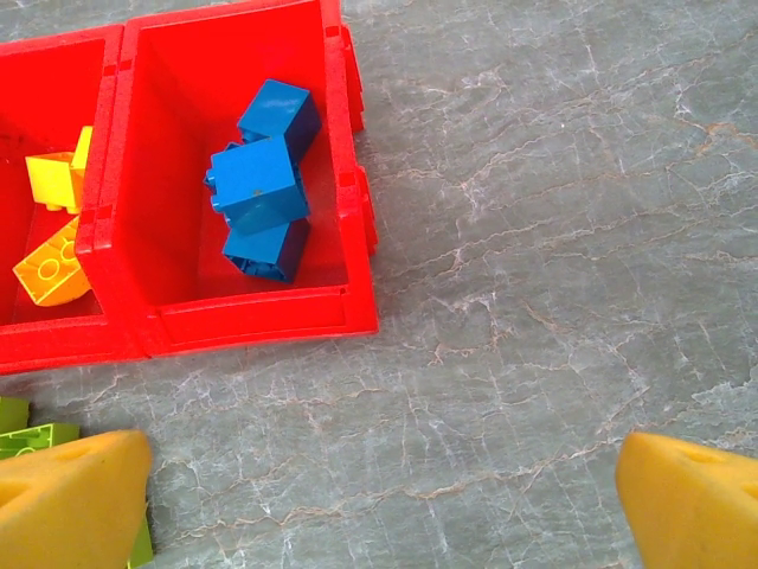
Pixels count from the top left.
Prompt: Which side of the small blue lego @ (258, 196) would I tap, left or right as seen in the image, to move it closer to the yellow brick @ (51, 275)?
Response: right

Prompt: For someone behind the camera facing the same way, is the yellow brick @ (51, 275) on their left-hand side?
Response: yes

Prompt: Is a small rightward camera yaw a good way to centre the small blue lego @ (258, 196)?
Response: no

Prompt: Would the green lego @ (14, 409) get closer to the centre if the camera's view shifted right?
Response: no

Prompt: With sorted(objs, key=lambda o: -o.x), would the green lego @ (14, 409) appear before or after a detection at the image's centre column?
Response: after

